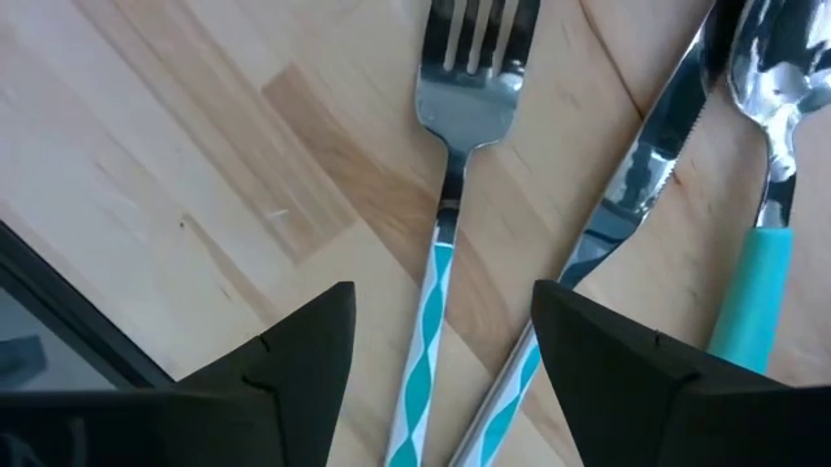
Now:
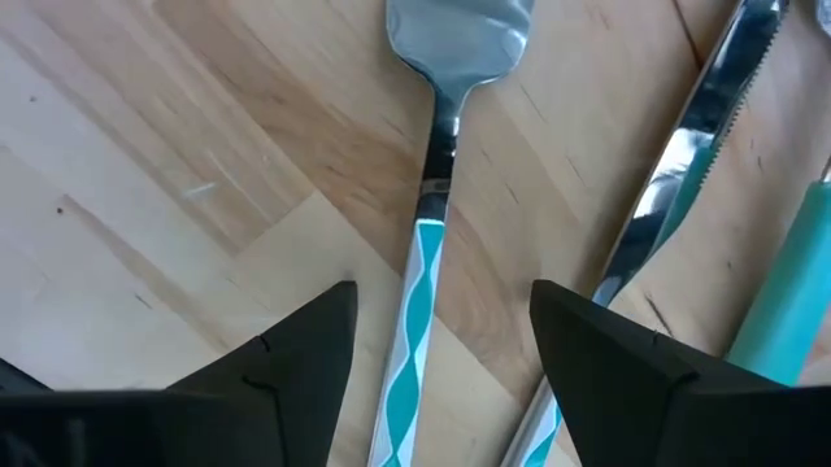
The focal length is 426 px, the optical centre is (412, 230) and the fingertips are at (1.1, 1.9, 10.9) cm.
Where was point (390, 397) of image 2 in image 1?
[407, 388]
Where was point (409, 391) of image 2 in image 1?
[423, 382]
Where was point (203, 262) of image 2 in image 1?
[273, 268]
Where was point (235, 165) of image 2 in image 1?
[304, 197]
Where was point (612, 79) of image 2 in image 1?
[580, 139]
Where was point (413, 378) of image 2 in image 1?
[426, 371]
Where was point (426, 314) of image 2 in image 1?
[438, 318]
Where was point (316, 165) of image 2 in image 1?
[361, 200]
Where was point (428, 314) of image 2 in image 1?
[439, 317]
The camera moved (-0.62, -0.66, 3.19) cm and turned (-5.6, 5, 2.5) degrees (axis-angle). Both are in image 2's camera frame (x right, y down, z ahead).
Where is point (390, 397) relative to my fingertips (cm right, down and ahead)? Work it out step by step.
In image 1: (407, 388)
Lens distortion: small
Corrected for the turn = (407, 388) rotated by (5.6, -5, -2.5) degrees = (376, 344)
Shift in y = 344 - 397 = -53 px
Pixels from centre = 344 - 230 = 114 px
Depth = (focal length * move down - pixels from centre * move ahead) / shift = (426 * (-0.66) - 114 * 3.19) / (-53) = (-281.16 - 363.66) / (-53) = -644.82 / (-53) = 12.2 cm
Right of the camera = (x - centre x) * depth / focal length = (390 - 412) * 12.2 / 426 = -0.6 cm
Down from the camera = (y - centre y) * depth / focal length = (397 - 230) * 12.2 / 426 = 4.8 cm
From the fingertips = (right, down, depth) - fingertips = (-0.6, 4.8, 12.2) - (1.1, 1.9, 10.9) = (-1.7, 2.9, 1.3) cm
Would closing now pinch that exact spot? no
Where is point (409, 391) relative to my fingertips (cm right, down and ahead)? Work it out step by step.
In image 1: (423, 382)
Lens distortion: small
Corrected for the turn = (423, 382) rotated by (5.6, -5, -2.5) degrees = (392, 337)
Shift in y = 337 - 391 = -54 px
Pixels from centre = 337 - 230 = 107 px
Depth = (focal length * move down - pixels from centre * move ahead) / shift = (426 * (-0.66) - 107 * 3.19) / (-54) = (-281.16 - 341.33) / (-54) = -622.49 / (-54) = 11.5 cm
Right of the camera = (x - centre x) * depth / focal length = (409 - 412) * 11.5 / 426 = -0.1 cm
Down from the camera = (y - centre y) * depth / focal length = (391 - 230) * 11.5 / 426 = 4.3 cm
From the fingertips = (right, down, depth) - fingertips = (-0.1, 4.3, 11.5) - (1.1, 1.9, 10.9) = (-1.2, 2.4, 0.6) cm
Would closing now pinch that exact spot? no
